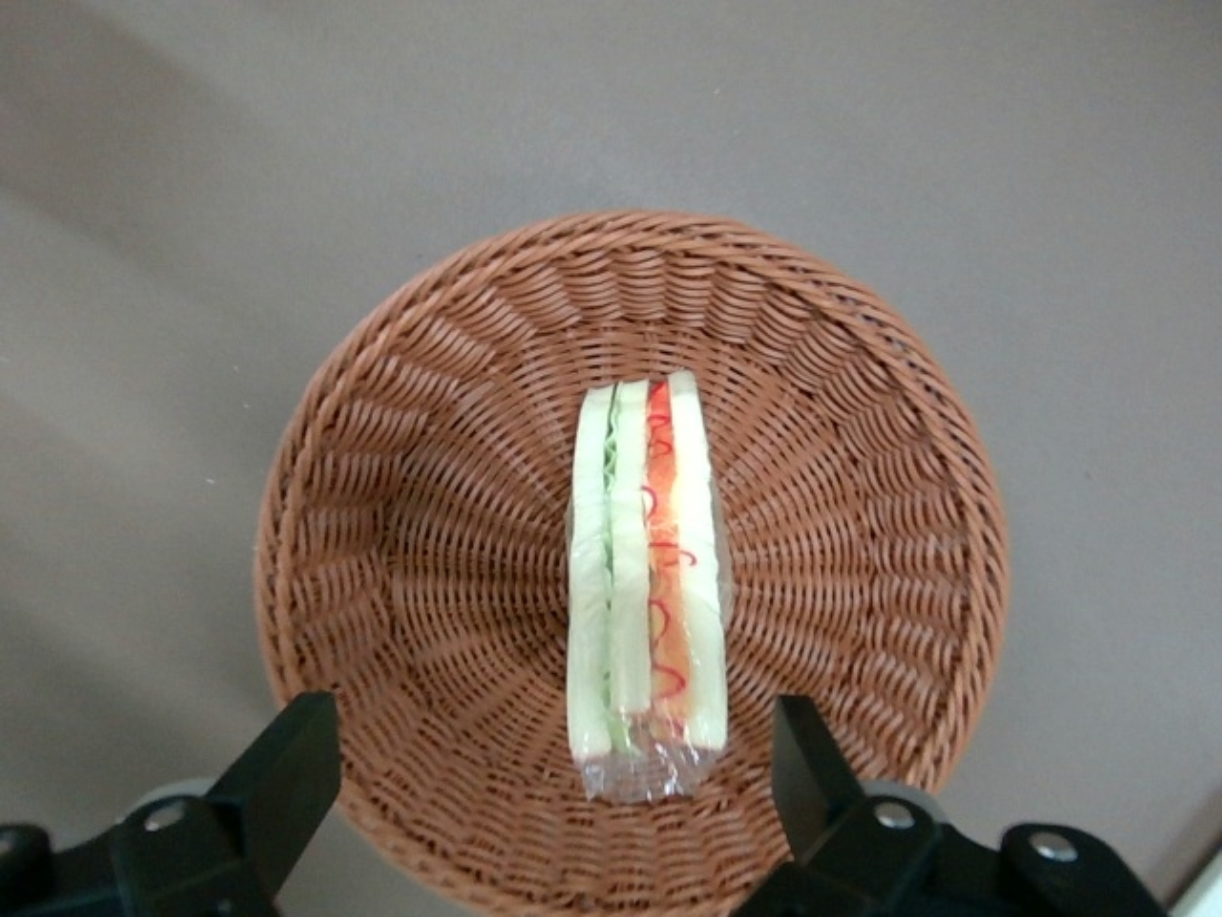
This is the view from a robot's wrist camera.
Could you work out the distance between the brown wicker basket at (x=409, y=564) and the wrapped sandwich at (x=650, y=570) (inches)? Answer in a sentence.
I get 5.4 inches.
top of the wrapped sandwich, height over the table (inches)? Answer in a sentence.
Its top is 5.2 inches up.
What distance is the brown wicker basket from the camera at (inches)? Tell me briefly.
About 13.0 inches.
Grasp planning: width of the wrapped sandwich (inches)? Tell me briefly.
Something like 2.0 inches.
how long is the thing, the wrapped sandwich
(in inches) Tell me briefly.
5.9 inches or so.
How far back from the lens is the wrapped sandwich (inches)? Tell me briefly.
9.5 inches.
